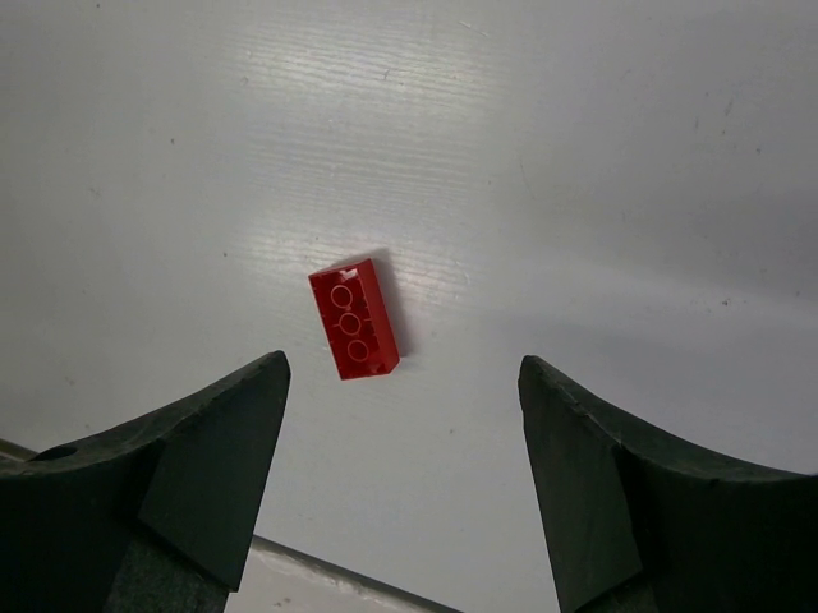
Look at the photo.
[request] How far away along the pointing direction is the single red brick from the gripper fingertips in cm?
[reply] 9.1 cm
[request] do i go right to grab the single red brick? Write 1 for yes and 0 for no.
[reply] 0
